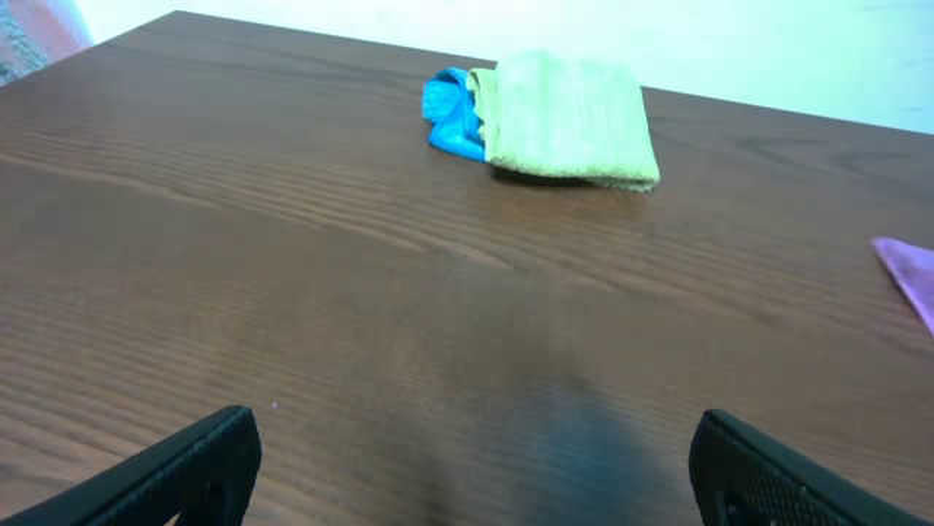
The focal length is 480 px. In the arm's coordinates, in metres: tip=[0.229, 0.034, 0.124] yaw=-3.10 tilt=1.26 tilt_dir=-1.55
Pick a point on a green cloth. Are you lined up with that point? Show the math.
Green cloth: at (559, 108)
Spot straight below the gripper: below the picture
Offset right in the picture ≈ 0.076 m
Offset up in the picture ≈ 0.317 m
Picture right, in the arm's axes = (cos(yaw), sin(yaw)) = (cos(-3.10), sin(-3.10)) = (-0.999, -0.042)
Picture up, in the arm's axes = (-sin(yaw), cos(yaw)) = (0.042, -0.999)
Move = offset right × picture right + offset up × picture up = 0.076 × (-0.999, -0.042) + 0.317 × (0.042, -0.999) = (-0.063, -0.320) m
New position = tip + move = (0.229, 0.034) + (-0.063, -0.320) = (0.166, -0.286) m
Length of the move = √((-0.063)² + (-0.320)²) = 0.326 m
Lined up (within 0.02 m)? 0.326 ≥ 0.02, so no
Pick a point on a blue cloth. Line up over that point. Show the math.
Blue cloth: at (448, 114)
Spot straight below the gripper: below the picture
Offset right in the picture ≈ -0.013 m
Offset up in the picture ≈ 0.352 m
Picture right, in the arm's axes = (cos(yaw), sin(yaw)) = (cos(-3.10), sin(-3.10)) = (-0.999, -0.042)
Picture up, in the arm's axes = (-sin(yaw), cos(yaw)) = (0.042, -0.999)
Move = offset right × picture right + offset up × picture up = -0.013 × (-0.999, -0.042) + 0.352 × (0.042, -0.999) = (0.028, -0.351) m
New position = tip + move = (0.229, 0.034) + (0.028, -0.351) = (0.257, -0.317) m
Length of the move = √(0.028² + (-0.351)²) = 0.352 m
Already lined up (within 0.02 m)? 0.352 ≥ 0.02, so no
